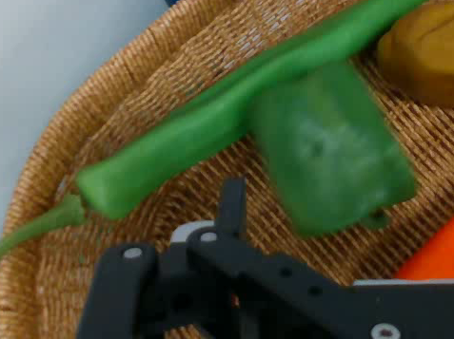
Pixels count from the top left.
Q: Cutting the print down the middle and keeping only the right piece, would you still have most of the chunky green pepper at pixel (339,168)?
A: yes
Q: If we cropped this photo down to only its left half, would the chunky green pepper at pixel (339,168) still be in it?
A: no
